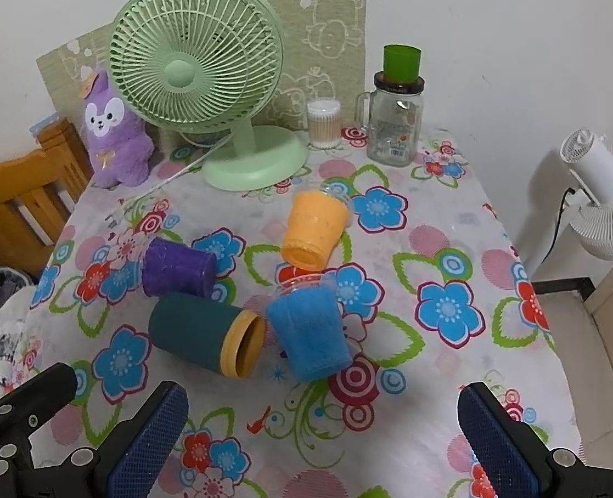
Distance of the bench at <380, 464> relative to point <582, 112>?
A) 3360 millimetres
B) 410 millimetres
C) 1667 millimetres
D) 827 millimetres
D
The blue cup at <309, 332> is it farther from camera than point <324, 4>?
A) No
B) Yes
A
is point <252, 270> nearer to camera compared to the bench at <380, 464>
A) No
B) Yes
A
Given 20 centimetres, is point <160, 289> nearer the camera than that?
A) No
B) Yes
A
